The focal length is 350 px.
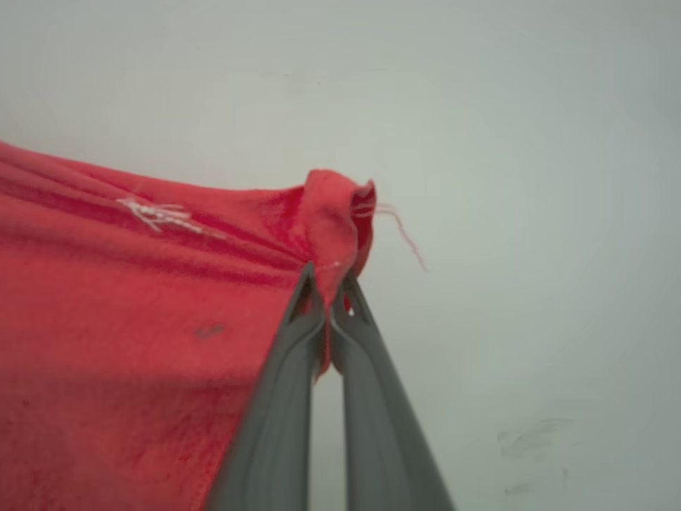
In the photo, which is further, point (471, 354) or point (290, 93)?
point (471, 354)

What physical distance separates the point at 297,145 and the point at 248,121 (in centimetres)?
3.9

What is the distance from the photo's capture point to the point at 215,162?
0.256 metres

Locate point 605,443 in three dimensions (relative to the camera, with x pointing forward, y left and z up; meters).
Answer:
(0.421, -0.321, -0.228)

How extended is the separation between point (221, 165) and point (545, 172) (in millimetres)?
260

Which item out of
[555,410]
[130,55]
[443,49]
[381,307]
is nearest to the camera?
[130,55]

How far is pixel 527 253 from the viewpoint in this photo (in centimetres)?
31.1

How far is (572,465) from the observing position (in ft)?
1.410

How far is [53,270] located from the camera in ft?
0.751

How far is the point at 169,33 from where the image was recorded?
0.225m

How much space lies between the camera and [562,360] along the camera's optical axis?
14.23 inches

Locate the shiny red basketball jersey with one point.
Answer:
(86, 320)

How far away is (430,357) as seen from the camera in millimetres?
340

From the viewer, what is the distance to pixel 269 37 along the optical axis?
0.765 feet

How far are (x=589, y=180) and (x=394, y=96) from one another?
18.2 cm

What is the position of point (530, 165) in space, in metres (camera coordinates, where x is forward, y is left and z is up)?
(0.285, -0.154, 0.074)

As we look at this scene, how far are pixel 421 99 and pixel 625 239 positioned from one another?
0.758ft
